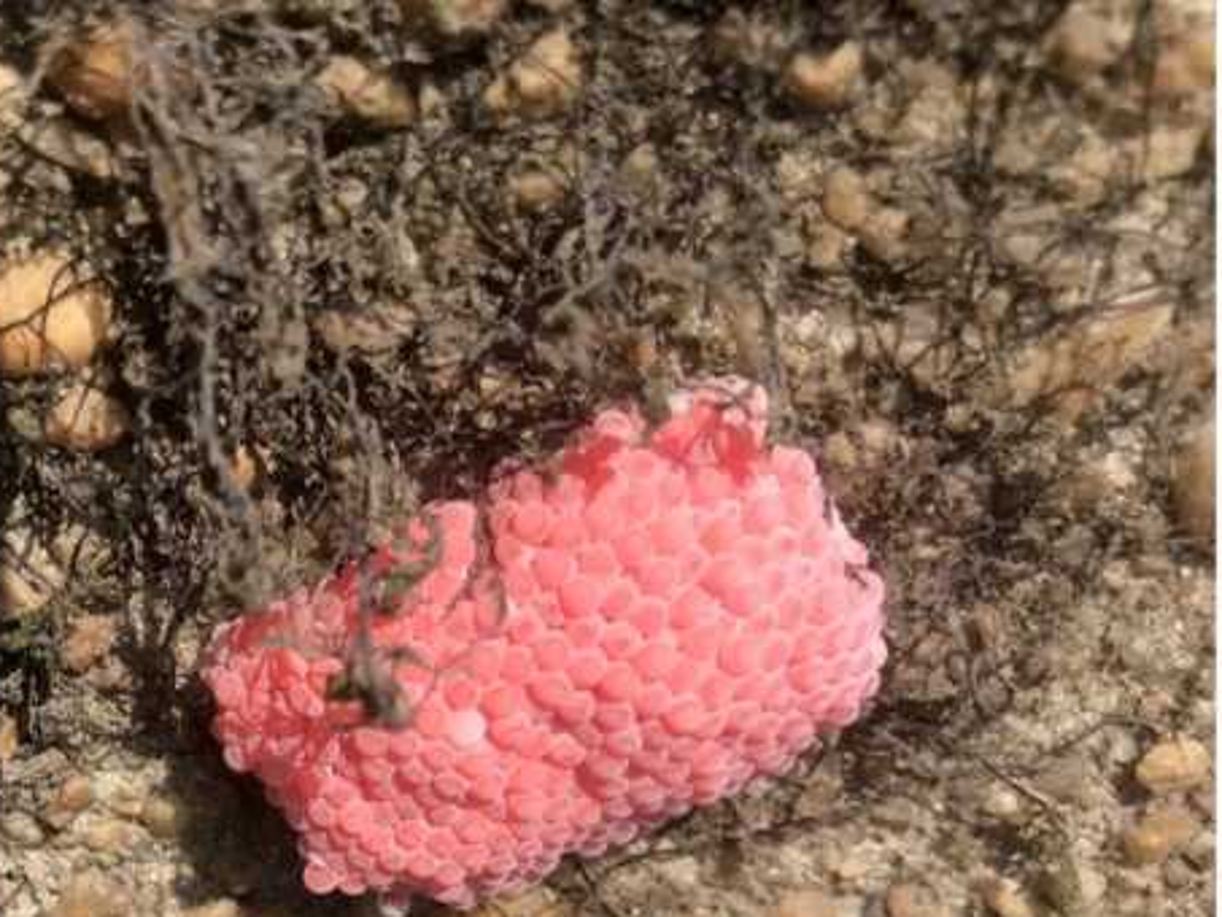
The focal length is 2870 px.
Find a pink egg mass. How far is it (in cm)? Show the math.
Location: (557, 656)
Endpoints: (265, 786), (842, 532)
Size in pixels = √((842 - 265)² + (786 - 532)²) = 630 px
Physical size ≈ 4.3 cm
Depth = focal length × physical size / size in pixels = 2870 × 4.3 / 630 = 19.6 cm
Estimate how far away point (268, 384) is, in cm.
20.0
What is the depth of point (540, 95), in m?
0.19
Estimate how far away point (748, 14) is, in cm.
18.8
